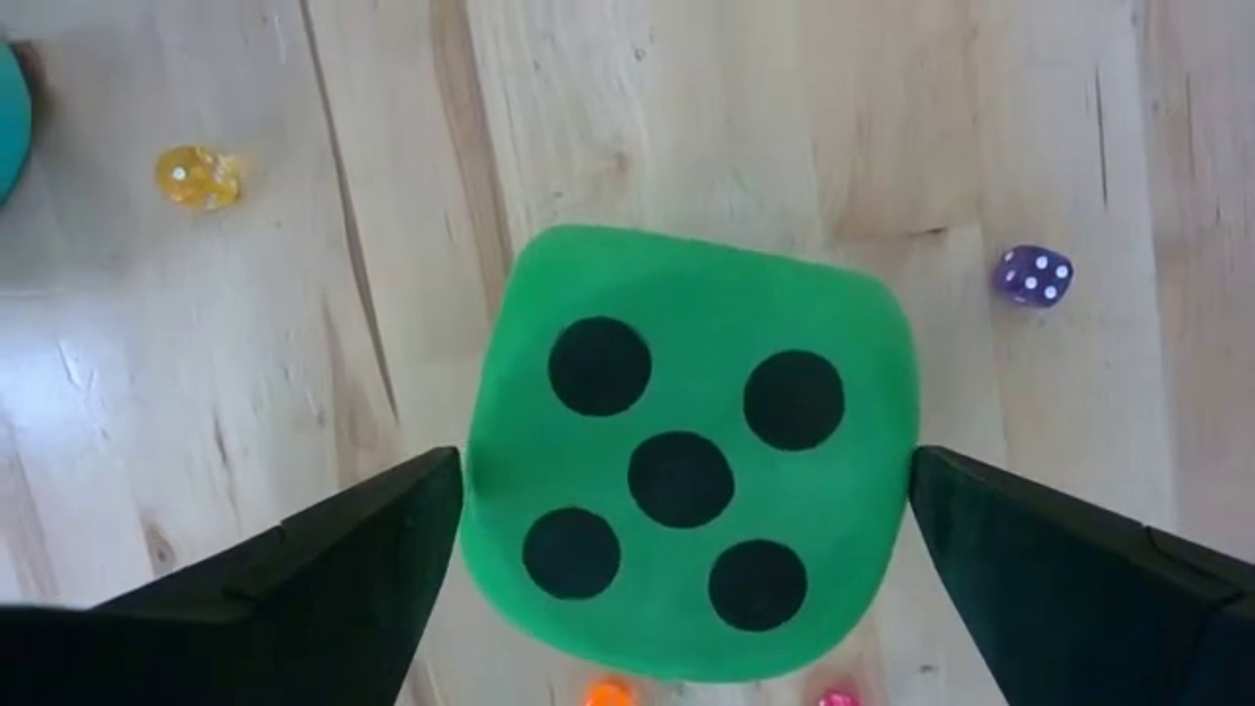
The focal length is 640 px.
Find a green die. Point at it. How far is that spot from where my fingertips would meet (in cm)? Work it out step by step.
Where the fingertips would meet: at (691, 469), depth ≈ 11.0 cm
Green die: at (687, 461), depth ≈ 10.9 cm
Ahead = object depth - fingertip depth = 10.9 - 11.0 = -0.1 cm
Right of the fingertips ≈ -0.1 cm
Down from the fingertips ≈ -0.1 cm
Distance = sqrt(ahead^2 + right^2 + down^2) = sqrt((-0.1)^2 + (-0.1)^2 + (-0.1)^2) = 0.2 cm
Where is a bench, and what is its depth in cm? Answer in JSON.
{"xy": [236, 393], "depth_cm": 18.9}
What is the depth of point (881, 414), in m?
0.107
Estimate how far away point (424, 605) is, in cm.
9.3
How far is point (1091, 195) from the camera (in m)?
0.173
